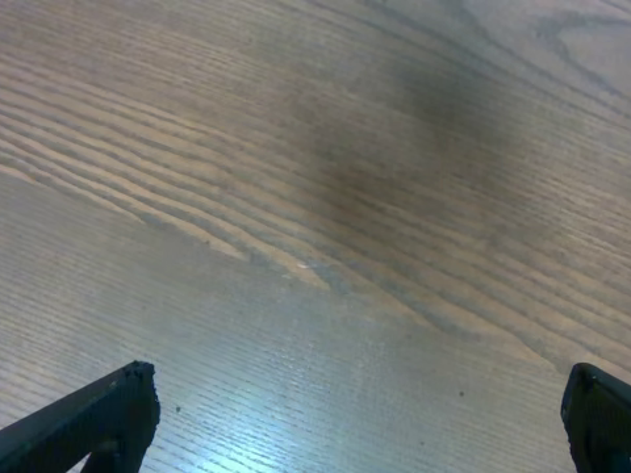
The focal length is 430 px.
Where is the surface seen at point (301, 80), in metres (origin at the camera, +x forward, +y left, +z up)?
(0.318, 0.009, 0.115)

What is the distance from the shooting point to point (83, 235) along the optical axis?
0.991 ft

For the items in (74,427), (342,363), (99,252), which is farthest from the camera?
(99,252)

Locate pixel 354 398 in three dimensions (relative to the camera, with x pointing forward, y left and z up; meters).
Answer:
(0.275, -0.026, -0.105)

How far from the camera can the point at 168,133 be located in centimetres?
31.4

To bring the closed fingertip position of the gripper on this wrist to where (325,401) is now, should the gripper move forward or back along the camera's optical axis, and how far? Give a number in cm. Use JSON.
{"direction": "forward", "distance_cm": 18.1}

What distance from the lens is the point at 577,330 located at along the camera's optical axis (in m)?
0.276

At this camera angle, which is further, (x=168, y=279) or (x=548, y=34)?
(x=548, y=34)

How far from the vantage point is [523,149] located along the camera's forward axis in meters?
0.302

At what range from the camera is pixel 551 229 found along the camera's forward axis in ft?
0.951

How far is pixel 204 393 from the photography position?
0.279 meters

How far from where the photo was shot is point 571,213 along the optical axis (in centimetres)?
29.1

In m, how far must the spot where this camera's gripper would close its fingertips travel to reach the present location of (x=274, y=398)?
0.198

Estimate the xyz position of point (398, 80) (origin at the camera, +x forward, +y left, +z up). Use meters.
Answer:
(0.315, -0.063, 0.117)

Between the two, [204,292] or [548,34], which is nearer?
[204,292]

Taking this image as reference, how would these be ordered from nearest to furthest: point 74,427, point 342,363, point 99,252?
point 74,427 < point 342,363 < point 99,252

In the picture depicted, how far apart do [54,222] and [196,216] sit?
9.5 cm

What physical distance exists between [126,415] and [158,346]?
0.209 metres

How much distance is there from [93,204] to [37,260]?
0.051 metres

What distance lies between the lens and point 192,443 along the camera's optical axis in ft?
0.900

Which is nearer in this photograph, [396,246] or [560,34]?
[396,246]

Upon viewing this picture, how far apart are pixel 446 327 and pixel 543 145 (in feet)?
0.506

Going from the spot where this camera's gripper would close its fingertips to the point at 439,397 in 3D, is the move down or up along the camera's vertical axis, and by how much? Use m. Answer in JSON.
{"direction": "down", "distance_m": 0.072}

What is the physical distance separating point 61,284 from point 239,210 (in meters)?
0.126

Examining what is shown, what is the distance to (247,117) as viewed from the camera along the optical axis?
314mm

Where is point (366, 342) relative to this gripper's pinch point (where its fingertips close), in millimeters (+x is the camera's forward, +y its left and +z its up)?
(186, -26, -36)

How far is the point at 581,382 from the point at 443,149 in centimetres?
23.9
